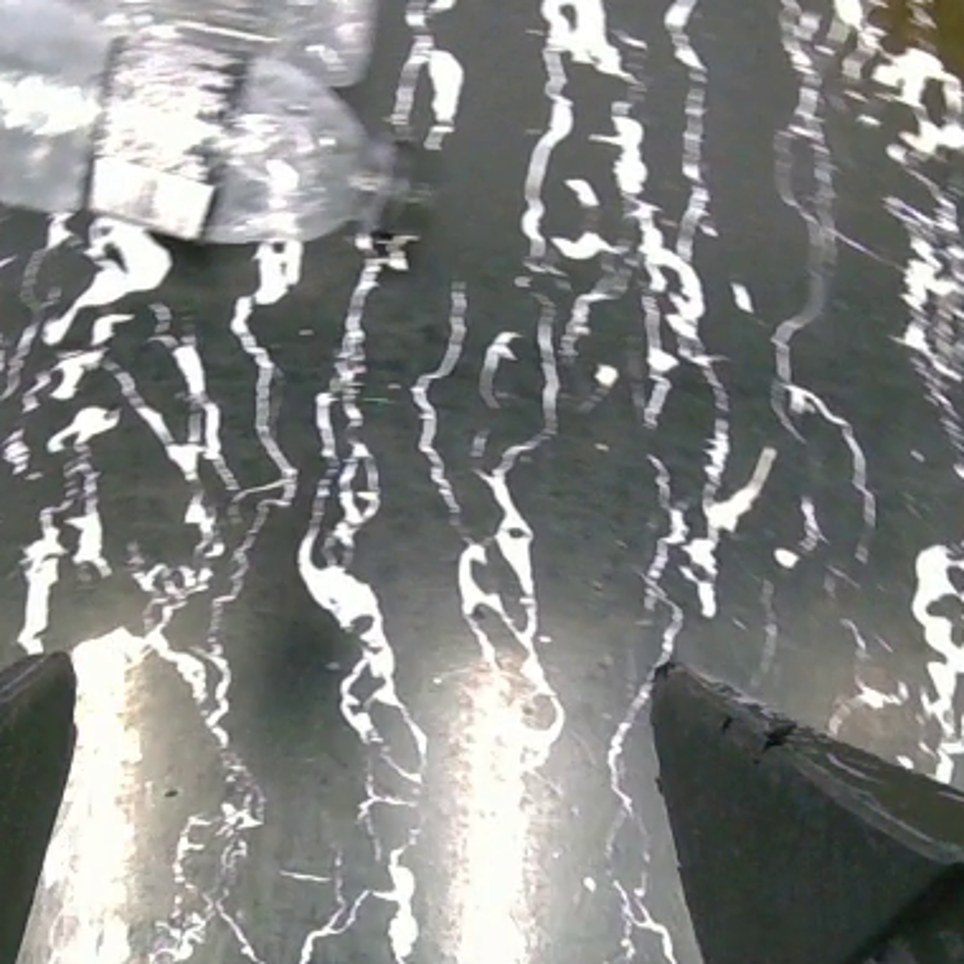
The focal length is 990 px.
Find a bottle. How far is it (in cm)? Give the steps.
Location: (168, 133)
Endpoints: (150, 229), (190, 30)
Span in the image = √((190 − 150)² + (229 − 30)²) = 203 px
Actual span ≈ 6.0 cm
Distance = focal length × actual span ÷ span in the image = 990 × 6.0 ÷ 203 = 29.3 cm
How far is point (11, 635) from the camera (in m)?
0.326
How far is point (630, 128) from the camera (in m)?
0.361
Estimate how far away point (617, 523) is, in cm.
34.5
